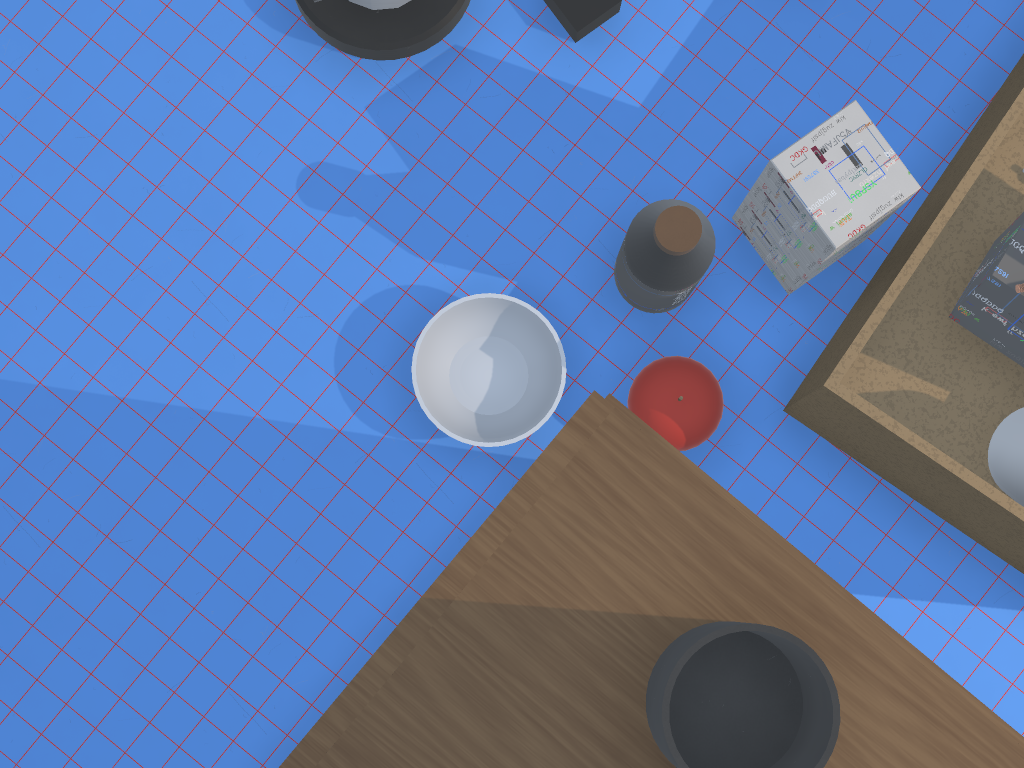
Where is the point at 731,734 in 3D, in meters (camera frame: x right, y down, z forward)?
(0.100, 0.160, 0.910)

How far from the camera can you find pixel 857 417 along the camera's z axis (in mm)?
1287

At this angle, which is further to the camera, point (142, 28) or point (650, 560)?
point (142, 28)

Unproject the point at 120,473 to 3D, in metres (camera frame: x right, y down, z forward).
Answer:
(-0.278, 0.064, 1.419)

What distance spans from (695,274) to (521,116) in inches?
8.51

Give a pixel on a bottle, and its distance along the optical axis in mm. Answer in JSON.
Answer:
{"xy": [664, 255], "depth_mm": 1291}

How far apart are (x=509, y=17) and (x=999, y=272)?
0.399m

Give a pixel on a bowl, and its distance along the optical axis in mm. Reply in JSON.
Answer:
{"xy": [488, 370], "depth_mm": 1427}

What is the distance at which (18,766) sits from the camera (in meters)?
1.397

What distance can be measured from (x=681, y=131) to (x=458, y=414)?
0.864ft

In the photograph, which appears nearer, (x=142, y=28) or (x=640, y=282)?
(x=640, y=282)

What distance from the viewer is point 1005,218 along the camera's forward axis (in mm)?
1446

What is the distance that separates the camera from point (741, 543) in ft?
3.029

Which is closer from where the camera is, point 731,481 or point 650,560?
point 650,560

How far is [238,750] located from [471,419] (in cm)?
28.4

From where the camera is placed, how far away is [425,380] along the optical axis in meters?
1.406

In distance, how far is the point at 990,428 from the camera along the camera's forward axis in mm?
1430

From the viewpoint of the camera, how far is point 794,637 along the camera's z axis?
837mm

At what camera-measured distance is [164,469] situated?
1.420 m
